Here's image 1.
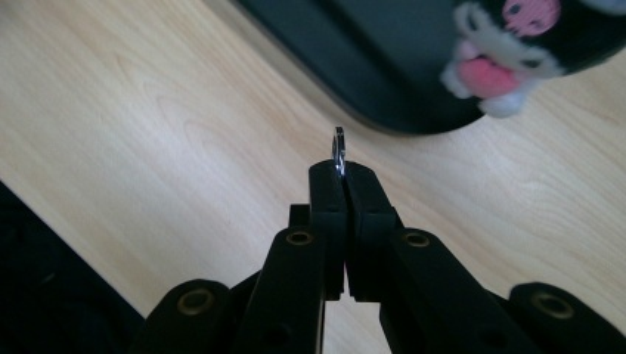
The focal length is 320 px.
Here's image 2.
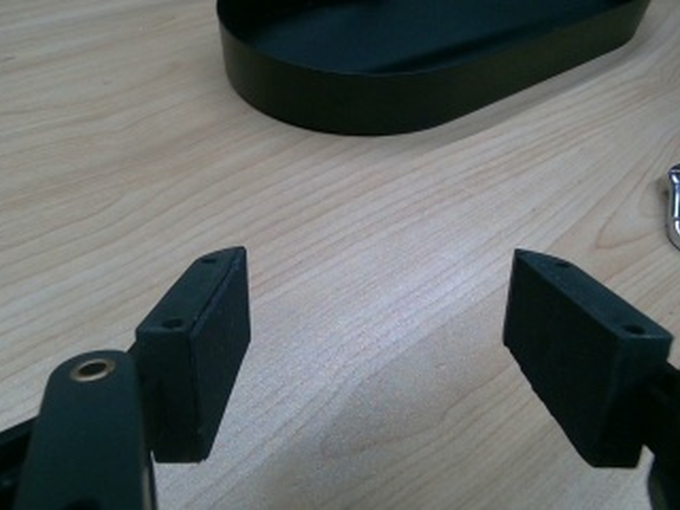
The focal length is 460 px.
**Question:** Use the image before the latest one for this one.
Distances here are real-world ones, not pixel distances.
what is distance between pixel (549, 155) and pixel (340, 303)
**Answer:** 7.7 inches

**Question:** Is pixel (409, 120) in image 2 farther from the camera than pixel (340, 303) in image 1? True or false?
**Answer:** false

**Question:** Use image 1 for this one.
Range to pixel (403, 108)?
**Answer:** 9.5 inches

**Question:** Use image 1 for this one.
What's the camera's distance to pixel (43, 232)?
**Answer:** 11.4 inches

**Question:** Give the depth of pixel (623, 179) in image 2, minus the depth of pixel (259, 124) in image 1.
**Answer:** -1.8 inches

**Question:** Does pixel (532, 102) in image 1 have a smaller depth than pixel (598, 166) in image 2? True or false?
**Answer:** false

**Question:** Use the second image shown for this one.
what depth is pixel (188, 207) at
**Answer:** 7.3 inches

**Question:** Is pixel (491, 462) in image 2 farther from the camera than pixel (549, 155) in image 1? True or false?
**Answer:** false

